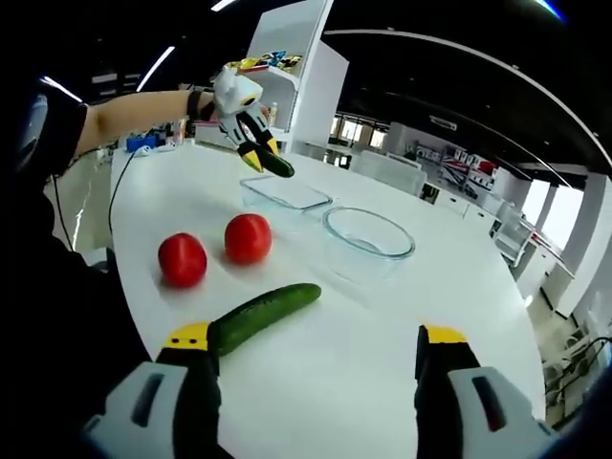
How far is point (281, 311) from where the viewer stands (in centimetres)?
20.2

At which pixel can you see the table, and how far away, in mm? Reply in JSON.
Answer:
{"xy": [382, 354], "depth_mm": 196}

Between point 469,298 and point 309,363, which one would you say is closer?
point 309,363

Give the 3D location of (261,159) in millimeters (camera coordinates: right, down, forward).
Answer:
(-108, -136, 360)

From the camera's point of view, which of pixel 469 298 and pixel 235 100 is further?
pixel 469 298

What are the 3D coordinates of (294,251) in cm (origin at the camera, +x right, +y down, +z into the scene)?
(-4.1, 3.7, 34.3)

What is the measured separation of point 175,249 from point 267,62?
1.189 m

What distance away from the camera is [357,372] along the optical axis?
0.171 meters

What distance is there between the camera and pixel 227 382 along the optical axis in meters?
0.132

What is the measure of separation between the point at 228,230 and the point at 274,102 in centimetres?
118.3

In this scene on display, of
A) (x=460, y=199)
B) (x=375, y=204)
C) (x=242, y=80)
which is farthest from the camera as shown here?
(x=460, y=199)

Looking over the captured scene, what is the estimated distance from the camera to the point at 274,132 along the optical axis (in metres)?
1.120

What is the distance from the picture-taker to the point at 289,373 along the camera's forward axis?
159 millimetres

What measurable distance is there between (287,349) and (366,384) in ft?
0.303

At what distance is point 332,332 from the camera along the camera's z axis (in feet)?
0.709

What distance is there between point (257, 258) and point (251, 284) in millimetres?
40

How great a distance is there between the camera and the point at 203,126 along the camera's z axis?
1.165 meters

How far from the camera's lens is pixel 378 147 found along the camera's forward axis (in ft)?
20.886
